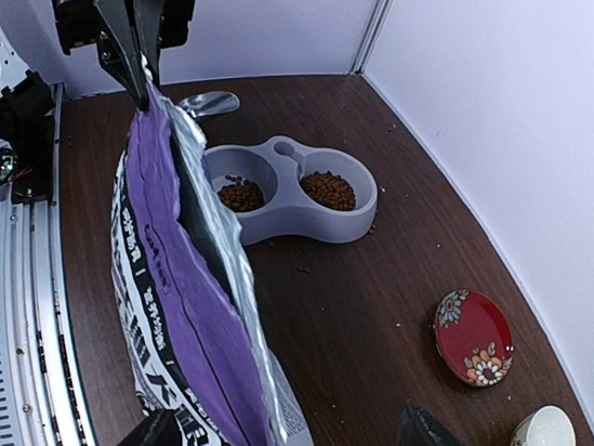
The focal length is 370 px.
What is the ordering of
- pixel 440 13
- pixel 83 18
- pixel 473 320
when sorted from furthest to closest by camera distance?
1. pixel 440 13
2. pixel 473 320
3. pixel 83 18

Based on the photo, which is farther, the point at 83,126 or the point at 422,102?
the point at 422,102

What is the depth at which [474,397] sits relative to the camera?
445mm

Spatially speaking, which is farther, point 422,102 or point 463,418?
point 422,102

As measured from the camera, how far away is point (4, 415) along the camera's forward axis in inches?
11.14

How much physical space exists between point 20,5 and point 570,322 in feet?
3.76

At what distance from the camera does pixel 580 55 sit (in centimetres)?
42.5

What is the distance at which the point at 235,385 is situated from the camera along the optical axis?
135mm

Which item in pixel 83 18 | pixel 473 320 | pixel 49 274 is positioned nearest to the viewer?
pixel 83 18

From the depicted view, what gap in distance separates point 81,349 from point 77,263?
11.8cm

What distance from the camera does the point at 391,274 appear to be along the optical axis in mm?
538

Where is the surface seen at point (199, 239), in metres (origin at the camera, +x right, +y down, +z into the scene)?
(-0.039, 0.007, 0.142)

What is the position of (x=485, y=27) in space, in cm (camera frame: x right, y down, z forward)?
(36.0, -37.2, 57.0)

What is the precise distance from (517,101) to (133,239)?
0.65m

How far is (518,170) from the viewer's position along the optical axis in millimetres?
587

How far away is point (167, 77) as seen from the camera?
2.353 feet

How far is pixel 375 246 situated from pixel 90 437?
0.47 meters

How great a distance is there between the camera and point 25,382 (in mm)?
314

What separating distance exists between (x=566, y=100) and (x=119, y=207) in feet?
2.11

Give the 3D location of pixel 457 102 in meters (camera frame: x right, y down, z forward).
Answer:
(0.330, -0.248, 0.680)

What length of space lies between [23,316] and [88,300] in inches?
3.64

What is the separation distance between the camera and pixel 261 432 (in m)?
0.13

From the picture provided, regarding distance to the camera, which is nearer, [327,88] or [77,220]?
[77,220]
